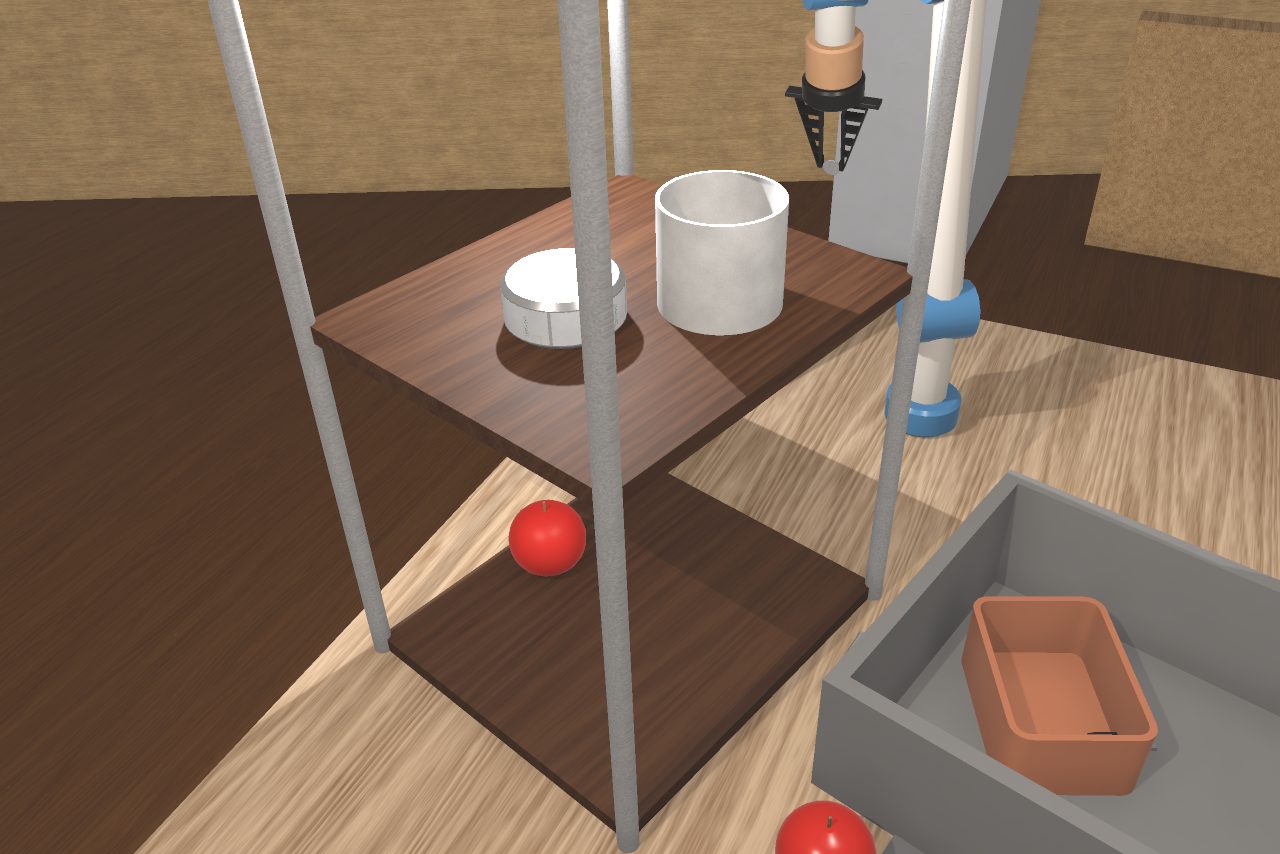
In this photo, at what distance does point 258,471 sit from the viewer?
2.177 m

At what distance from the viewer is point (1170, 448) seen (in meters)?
1.139

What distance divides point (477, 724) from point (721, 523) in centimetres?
30.9

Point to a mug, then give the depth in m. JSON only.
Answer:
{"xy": [721, 259], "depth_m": 0.685}

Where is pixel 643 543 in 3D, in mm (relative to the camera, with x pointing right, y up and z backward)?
(3, -111, -1022)

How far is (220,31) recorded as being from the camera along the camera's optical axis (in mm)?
621

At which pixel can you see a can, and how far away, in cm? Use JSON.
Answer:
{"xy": [551, 299], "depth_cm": 69.3}

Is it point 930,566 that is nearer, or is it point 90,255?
point 930,566

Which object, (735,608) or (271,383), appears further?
(271,383)

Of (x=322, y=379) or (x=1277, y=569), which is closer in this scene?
(x=322, y=379)

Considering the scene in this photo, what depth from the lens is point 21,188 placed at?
3.267 metres

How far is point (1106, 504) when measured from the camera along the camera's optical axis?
107.0 centimetres

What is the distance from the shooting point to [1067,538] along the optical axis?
0.908 m

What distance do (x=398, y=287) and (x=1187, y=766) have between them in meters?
0.700

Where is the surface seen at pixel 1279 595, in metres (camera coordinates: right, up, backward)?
(0.482, -0.127, -0.806)

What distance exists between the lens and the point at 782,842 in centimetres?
72.6

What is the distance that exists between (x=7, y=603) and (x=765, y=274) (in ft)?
5.717

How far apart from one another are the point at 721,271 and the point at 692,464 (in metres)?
0.472

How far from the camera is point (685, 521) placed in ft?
3.430
